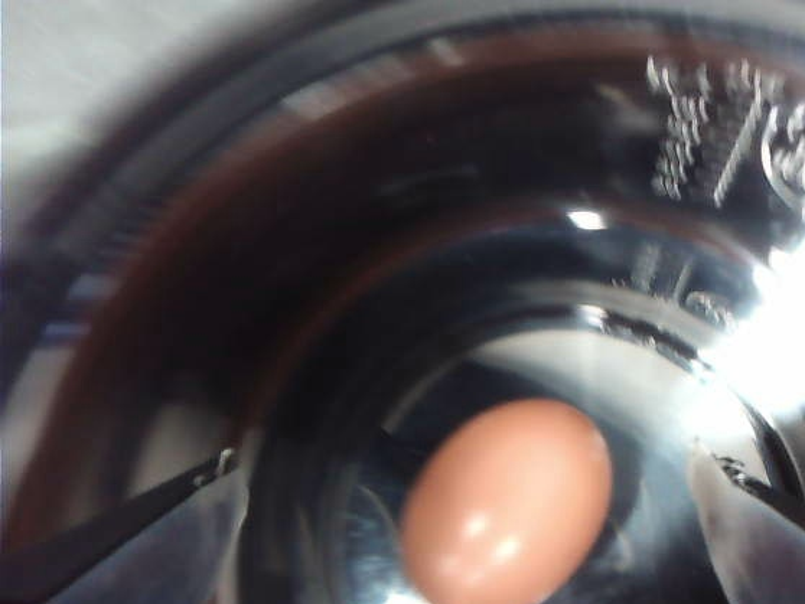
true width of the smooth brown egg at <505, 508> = 5.6cm
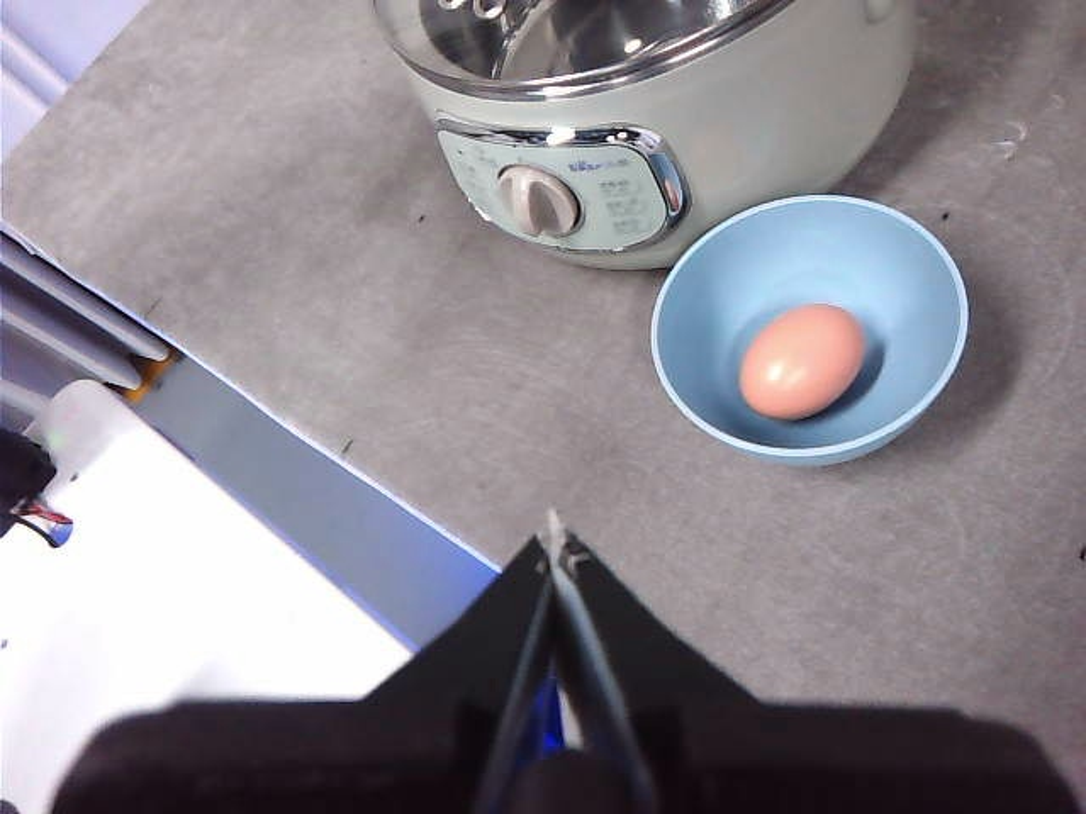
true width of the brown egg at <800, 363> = 5.7cm
